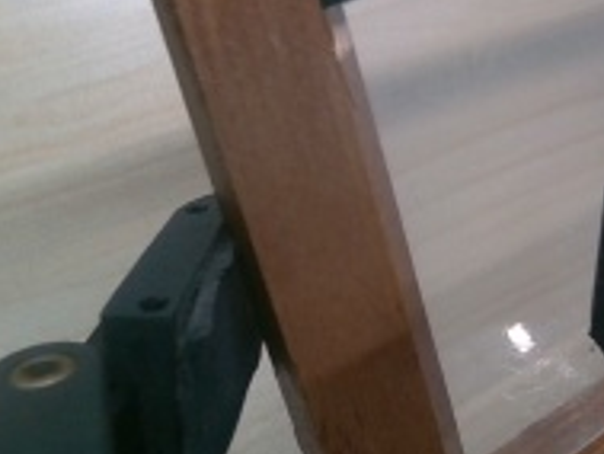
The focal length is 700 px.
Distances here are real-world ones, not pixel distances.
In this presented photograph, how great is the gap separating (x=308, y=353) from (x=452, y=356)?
11.0 centimetres

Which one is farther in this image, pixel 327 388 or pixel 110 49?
pixel 110 49

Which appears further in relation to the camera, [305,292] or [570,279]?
[570,279]

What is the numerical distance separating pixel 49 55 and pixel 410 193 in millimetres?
111

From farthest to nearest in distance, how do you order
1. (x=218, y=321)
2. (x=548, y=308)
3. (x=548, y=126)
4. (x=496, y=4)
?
(x=496, y=4)
(x=548, y=126)
(x=548, y=308)
(x=218, y=321)

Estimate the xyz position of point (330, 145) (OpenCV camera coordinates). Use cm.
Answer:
(0.3, -0.9, 7.8)

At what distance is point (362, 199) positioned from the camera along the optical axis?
0.08 m

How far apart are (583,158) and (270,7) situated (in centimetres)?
18.3

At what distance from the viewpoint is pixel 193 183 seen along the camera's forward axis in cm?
19.1

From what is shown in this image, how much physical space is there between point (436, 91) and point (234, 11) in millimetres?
166

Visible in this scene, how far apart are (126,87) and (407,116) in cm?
8.6

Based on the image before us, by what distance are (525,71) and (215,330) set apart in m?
0.20

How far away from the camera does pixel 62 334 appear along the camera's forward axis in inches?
6.47

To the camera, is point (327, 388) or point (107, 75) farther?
point (107, 75)

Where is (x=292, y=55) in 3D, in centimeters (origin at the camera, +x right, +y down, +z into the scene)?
(-0.1, -1.9, 7.5)

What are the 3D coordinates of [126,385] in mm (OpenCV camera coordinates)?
(-16, 15, 68)

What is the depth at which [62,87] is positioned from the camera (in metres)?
0.20

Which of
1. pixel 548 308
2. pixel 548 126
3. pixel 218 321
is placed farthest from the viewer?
pixel 548 126

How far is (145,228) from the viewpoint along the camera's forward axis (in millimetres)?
182

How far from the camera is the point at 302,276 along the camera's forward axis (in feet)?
0.26

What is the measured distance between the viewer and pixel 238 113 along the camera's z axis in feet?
0.24

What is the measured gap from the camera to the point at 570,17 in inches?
10.44

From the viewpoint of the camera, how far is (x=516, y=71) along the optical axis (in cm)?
24.2
